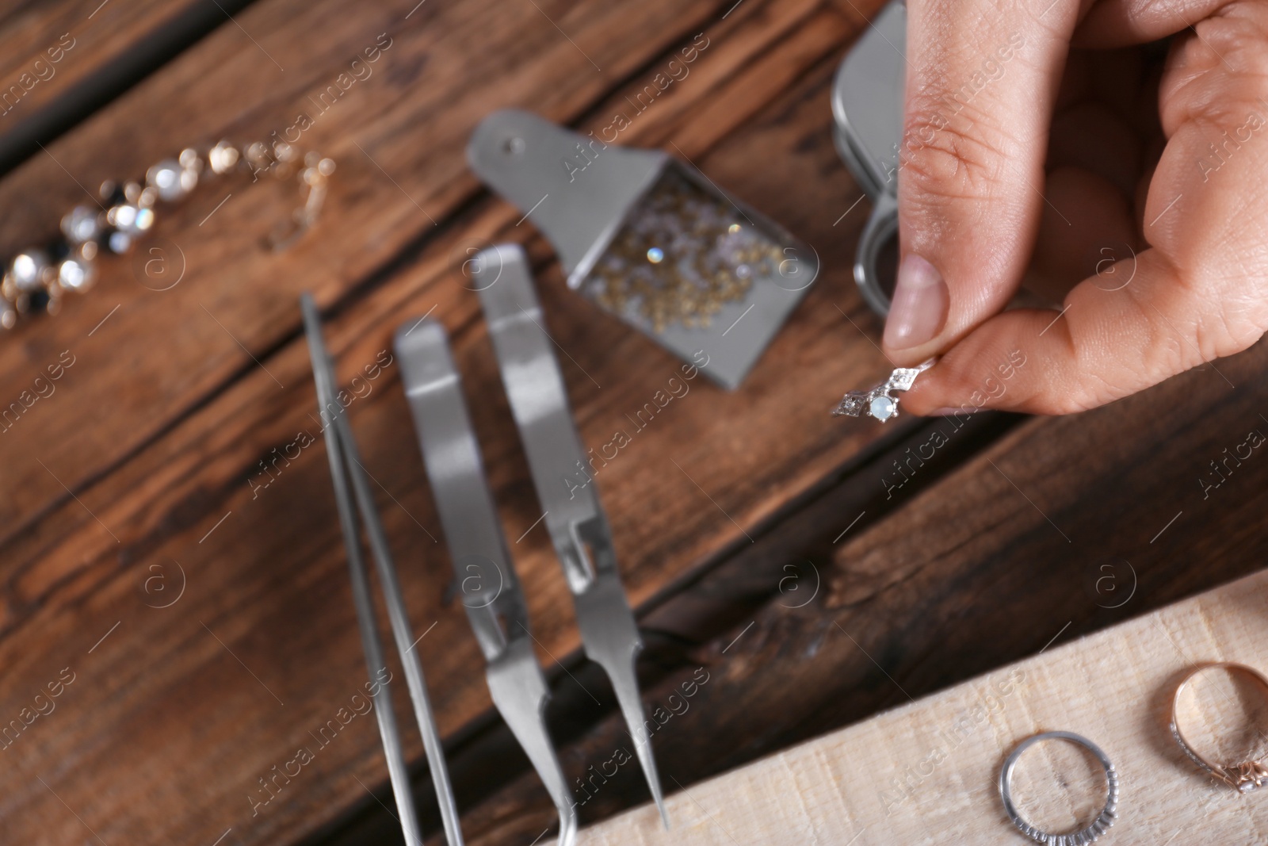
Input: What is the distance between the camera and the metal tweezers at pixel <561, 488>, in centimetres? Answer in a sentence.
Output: The metal tweezers at pixel <561, 488> is at a depth of 22.3 centimetres.
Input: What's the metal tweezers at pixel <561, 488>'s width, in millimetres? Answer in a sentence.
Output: The real-world width of the metal tweezers at pixel <561, 488> is close to 9 millimetres.
